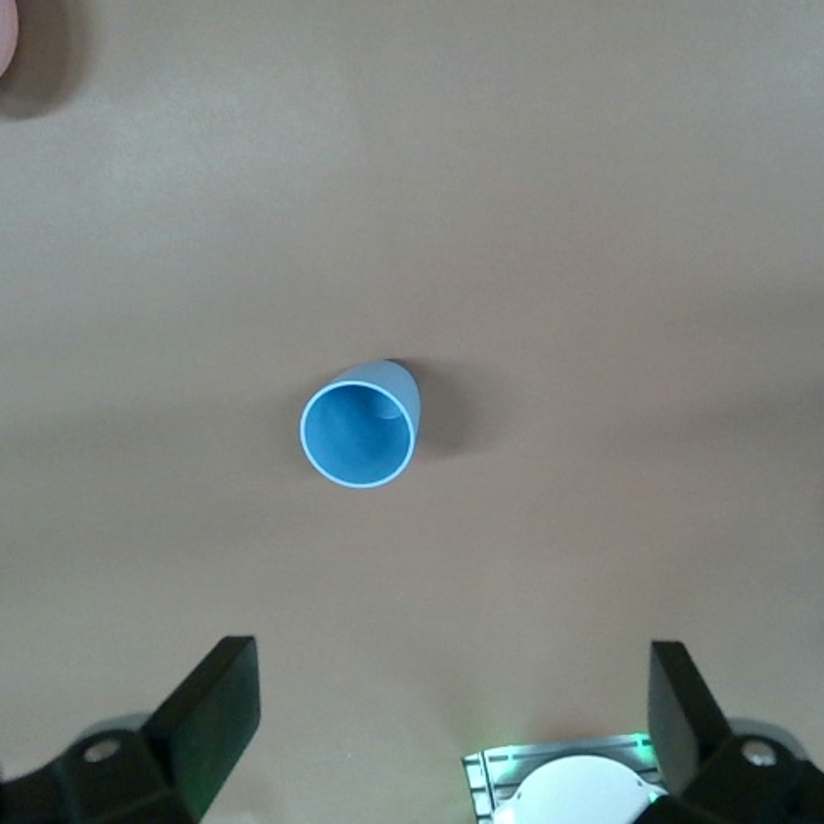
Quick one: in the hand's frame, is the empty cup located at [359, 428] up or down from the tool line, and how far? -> up by 0.7 cm
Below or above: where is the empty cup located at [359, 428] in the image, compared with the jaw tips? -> above
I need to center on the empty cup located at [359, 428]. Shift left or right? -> left
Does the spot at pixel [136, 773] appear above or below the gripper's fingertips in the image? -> below
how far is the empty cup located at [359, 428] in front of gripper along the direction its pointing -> 36.5 cm
